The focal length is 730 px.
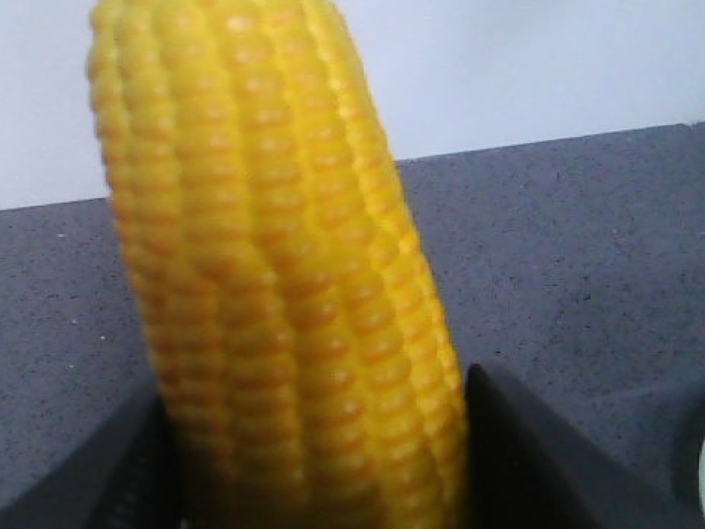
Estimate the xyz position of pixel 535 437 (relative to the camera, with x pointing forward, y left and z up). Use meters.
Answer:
(0.093, -0.023, -0.021)

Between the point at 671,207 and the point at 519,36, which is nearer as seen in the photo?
the point at 519,36

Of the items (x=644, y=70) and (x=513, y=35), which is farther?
(x=644, y=70)

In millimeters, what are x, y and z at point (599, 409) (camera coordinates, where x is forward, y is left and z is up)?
(510, -166, -97)

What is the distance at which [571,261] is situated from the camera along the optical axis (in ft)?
1.94

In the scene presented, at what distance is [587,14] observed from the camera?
578 mm

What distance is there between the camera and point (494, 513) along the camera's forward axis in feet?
0.34

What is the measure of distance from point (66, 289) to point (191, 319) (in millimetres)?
473

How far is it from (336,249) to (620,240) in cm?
56.4

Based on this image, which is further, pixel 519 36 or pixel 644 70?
pixel 644 70

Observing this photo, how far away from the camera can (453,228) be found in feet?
1.97

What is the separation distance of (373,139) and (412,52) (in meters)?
0.48

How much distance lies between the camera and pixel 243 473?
0.10m

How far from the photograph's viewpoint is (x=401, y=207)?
0.10 m

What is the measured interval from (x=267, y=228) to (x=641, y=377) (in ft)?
1.63

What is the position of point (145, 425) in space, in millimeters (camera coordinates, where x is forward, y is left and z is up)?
(95, 27, -21)

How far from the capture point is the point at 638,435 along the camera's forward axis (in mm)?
501

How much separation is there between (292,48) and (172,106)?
17 mm

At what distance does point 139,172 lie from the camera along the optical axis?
9.1cm

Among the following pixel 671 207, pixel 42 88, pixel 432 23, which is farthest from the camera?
pixel 671 207

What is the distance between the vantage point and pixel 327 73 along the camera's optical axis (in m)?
0.09

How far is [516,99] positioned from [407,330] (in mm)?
567

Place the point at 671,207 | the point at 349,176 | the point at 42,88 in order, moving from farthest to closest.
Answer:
the point at 671,207
the point at 42,88
the point at 349,176
